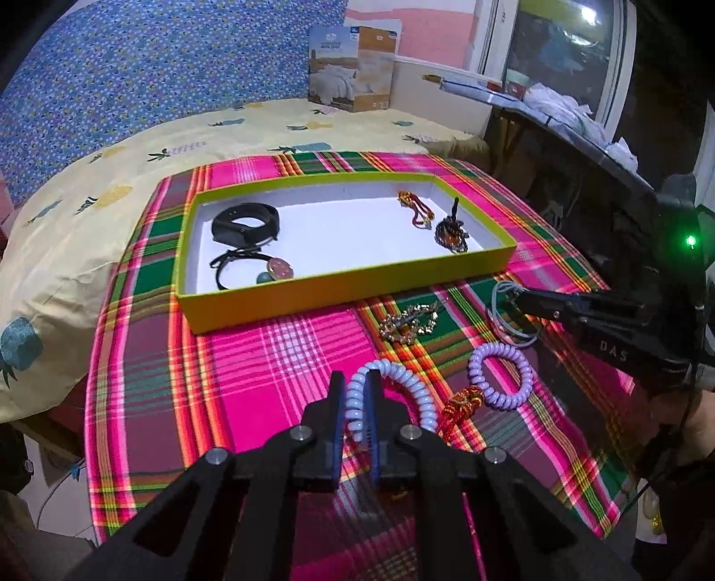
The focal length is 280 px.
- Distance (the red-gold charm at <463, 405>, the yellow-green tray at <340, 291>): 10.2 centimeters.
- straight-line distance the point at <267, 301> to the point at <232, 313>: 2.3 centimeters.
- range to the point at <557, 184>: 97.2 centimeters.
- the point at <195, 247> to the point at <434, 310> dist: 19.9 centimeters.
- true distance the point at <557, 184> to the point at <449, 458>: 148.0 centimeters.
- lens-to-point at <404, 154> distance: 44.9 centimeters.
